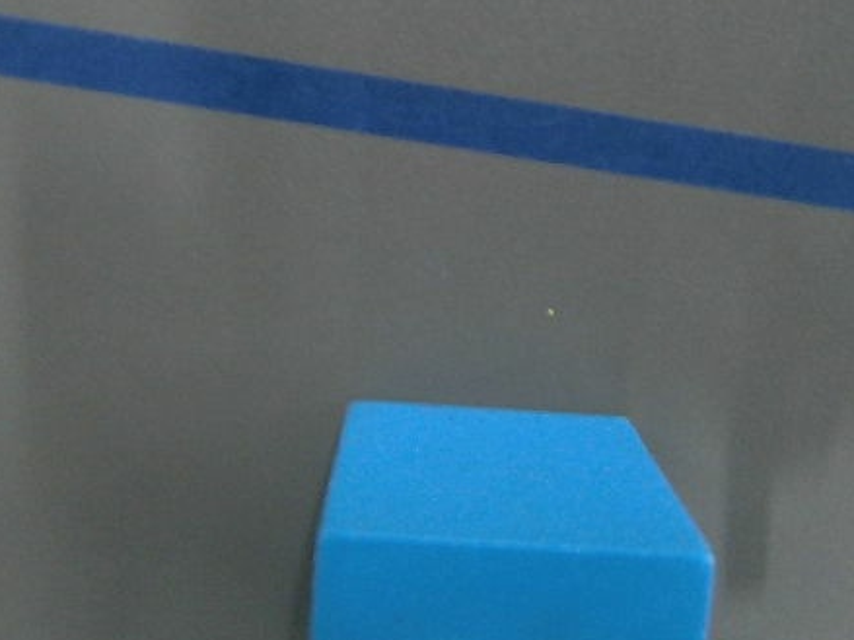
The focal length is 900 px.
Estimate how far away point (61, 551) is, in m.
0.165
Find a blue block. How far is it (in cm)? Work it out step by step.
Position in the image: (491, 537)
Edge pixels: (320, 535), (701, 535)
Size in pixels = 701 - 320 = 381 px
Real size ≈ 4.8 cm
Depth = focal length × real size / size in pixels = 900 × 4.8 / 381 = 11.3 cm
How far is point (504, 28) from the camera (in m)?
0.154
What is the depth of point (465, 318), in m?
0.160
